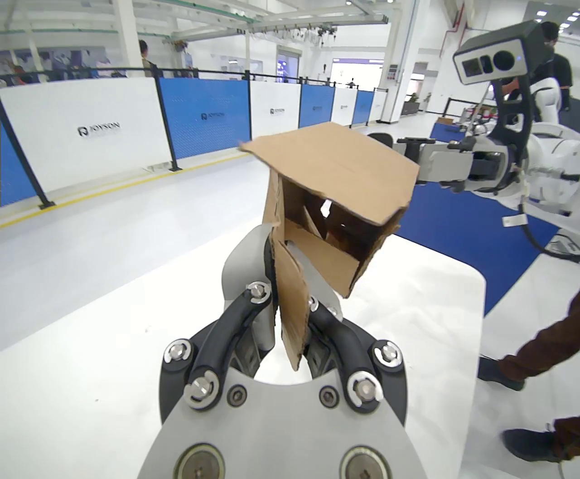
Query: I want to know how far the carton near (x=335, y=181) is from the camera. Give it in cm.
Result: 9
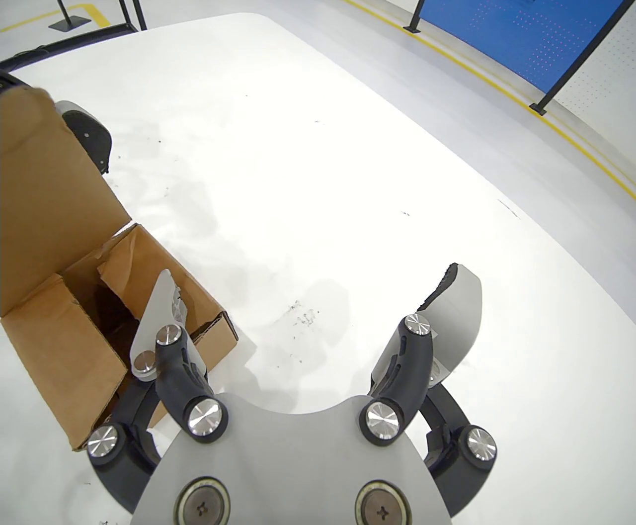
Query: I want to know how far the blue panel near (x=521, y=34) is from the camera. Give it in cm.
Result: 157
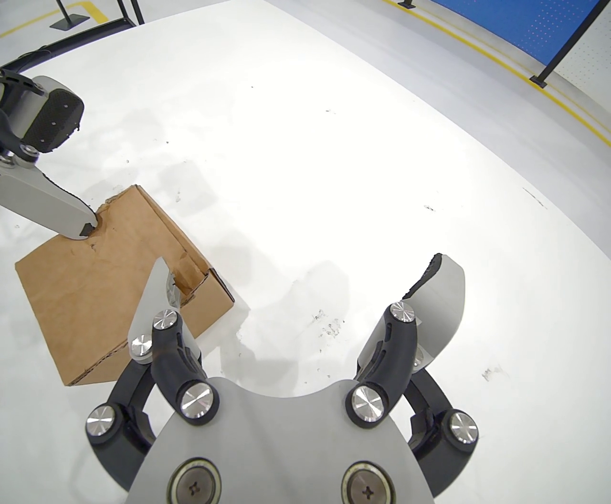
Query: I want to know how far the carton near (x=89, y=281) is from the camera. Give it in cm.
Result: 13
